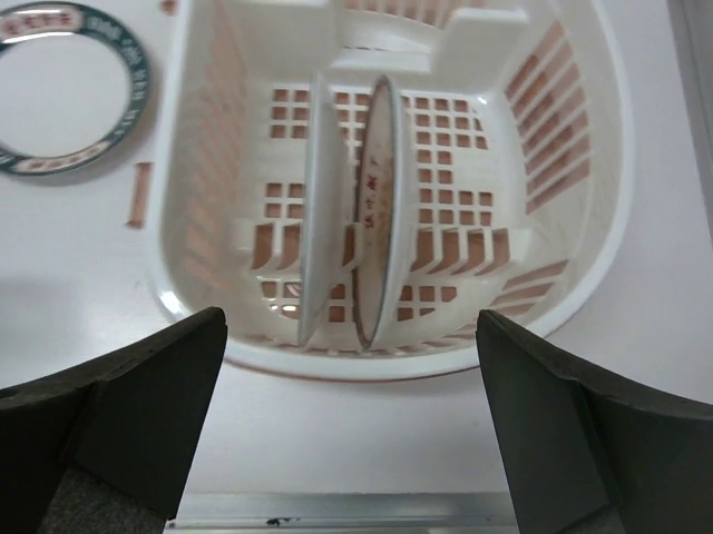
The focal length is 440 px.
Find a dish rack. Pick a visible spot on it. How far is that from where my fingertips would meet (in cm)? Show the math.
Where the fingertips would meet: pixel (349, 320), depth ≈ 14.9 cm
Dish rack: pixel (514, 83), depth ≈ 44.3 cm
Ahead = object depth - fingertip depth = 44.3 - 14.9 = 29.4 cm
Right of the fingertips ≈ 15.6 cm
Down from the fingertips ≈ -20.3 cm
Total distance = √(ahead² + right² + down²) = √(29.4² + 15.6² + (-20.3)²) = 39.0 cm
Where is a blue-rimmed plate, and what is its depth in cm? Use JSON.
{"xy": [75, 77], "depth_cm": 45.3}
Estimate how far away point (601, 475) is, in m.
0.069
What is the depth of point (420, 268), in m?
0.408
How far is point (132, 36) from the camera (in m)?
0.455
